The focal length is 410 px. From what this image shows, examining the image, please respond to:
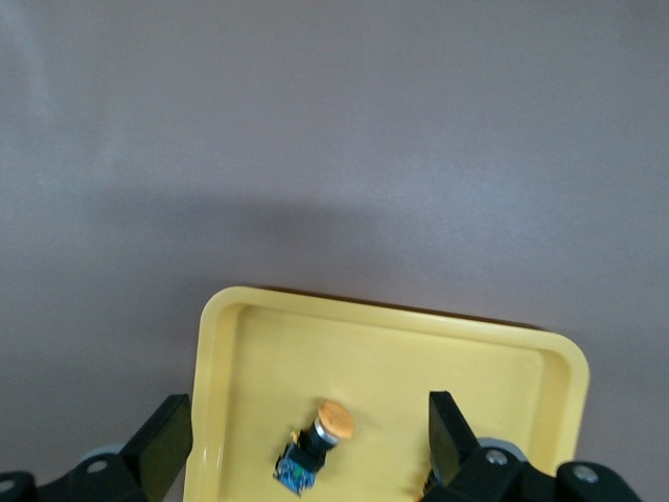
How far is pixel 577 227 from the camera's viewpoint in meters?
0.343

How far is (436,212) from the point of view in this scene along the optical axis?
0.353 meters

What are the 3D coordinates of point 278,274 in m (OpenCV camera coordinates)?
(-0.053, 0.020, 0.371)

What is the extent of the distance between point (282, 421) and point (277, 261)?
0.155 meters

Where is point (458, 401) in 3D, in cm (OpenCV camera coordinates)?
(11.1, 13.5, 36.7)

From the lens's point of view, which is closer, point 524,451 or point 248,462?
point 524,451

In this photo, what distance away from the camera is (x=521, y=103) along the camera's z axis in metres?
0.339

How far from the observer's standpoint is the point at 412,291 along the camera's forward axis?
1.182 ft

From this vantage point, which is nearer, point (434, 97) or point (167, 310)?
point (434, 97)

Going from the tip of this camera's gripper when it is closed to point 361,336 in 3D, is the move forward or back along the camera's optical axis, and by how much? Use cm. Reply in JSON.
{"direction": "forward", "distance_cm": 20.7}

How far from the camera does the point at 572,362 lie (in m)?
0.327

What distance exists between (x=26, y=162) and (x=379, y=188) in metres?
0.338

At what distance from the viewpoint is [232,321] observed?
1.235 feet

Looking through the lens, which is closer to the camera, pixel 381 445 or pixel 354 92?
pixel 354 92

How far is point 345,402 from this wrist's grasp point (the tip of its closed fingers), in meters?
0.230

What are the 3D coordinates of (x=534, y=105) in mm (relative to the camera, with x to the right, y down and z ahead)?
(166, -124, 338)

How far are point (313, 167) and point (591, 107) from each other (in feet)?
0.784

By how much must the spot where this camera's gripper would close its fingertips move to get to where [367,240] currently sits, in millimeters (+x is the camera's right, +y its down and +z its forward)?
(38, -71, 197)

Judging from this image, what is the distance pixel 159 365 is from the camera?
0.390 m

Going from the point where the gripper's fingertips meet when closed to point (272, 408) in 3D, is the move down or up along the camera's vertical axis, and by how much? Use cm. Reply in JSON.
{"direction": "down", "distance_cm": 8.9}

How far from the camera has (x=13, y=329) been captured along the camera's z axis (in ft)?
1.315

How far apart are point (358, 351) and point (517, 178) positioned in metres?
0.208

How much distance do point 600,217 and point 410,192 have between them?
0.530 feet

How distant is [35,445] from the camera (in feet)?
1.342

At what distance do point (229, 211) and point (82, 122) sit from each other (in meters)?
0.165
